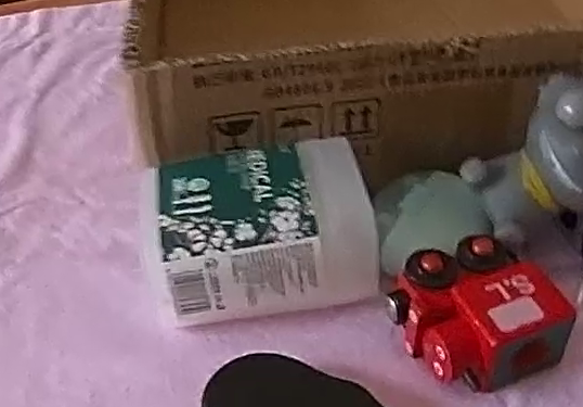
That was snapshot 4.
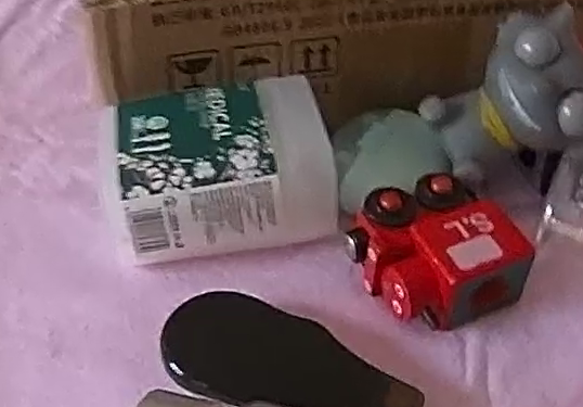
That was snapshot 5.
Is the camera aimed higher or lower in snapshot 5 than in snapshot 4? Lower
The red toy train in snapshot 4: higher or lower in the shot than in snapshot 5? Lower
